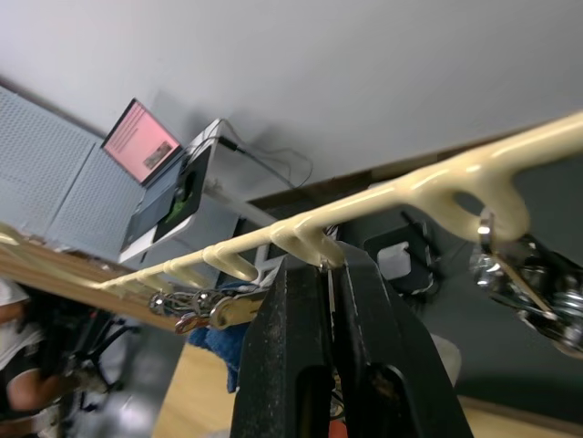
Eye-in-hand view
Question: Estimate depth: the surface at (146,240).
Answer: Depth: 1181 millimetres.

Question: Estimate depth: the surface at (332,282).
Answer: Depth: 82 millimetres.

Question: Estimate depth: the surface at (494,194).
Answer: Depth: 62 millimetres.

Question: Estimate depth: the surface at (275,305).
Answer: Depth: 71 millimetres.

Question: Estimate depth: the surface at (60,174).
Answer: Depth: 1527 millimetres.

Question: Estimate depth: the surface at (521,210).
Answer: Depth: 65 millimetres.

